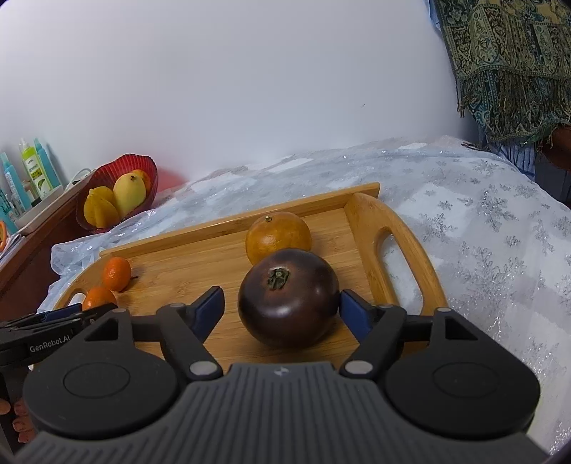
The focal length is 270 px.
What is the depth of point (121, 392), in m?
0.042
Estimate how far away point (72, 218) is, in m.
0.476
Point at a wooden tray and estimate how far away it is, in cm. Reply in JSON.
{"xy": [185, 264], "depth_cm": 27.0}
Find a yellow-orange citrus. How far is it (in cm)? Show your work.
Pixel: (278, 236)
Edge pixels: (245, 243), (308, 227)
Size in the image = sqrt((308 - 245)^2 + (243 - 227)^2) = 65 px
Real size ≈ 5.1 cm
Distance = focal length * real size / size in the image = 270 * 5.1 / 65 = 21.2 cm
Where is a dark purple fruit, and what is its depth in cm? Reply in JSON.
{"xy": [289, 300], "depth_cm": 14.3}
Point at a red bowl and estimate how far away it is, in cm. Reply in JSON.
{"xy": [149, 171], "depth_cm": 51.6}
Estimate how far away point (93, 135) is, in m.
0.569
